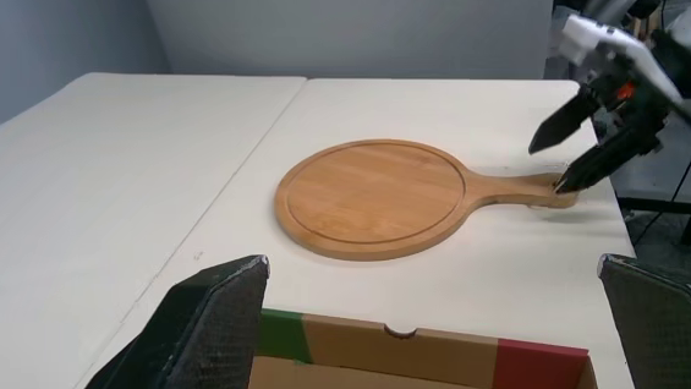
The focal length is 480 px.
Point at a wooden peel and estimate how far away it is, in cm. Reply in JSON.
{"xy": [371, 200], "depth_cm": 45.5}
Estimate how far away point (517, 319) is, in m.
0.344
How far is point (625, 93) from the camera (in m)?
0.367
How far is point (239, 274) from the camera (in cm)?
8.5
